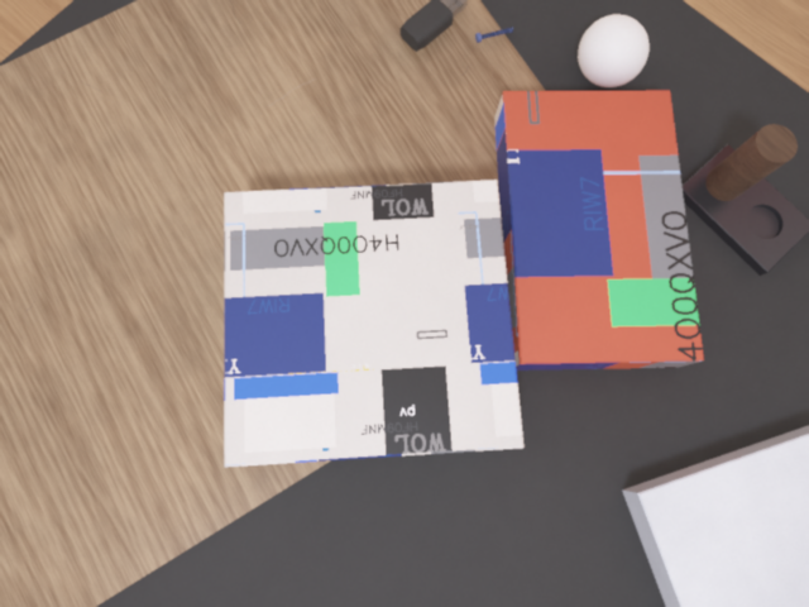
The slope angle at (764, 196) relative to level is 0°.
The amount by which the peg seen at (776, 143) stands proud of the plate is 51 mm.
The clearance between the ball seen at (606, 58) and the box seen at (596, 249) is 13 mm.
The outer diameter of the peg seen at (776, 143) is 21 mm.
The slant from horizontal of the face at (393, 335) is 0°.
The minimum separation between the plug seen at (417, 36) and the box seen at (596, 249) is 62 mm.
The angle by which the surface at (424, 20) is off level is 0°.
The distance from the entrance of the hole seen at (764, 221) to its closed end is 4 mm.
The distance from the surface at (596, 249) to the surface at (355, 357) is 140 mm.
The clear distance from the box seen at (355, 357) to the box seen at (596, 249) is 6 mm.
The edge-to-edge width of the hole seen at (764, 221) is 21 mm.
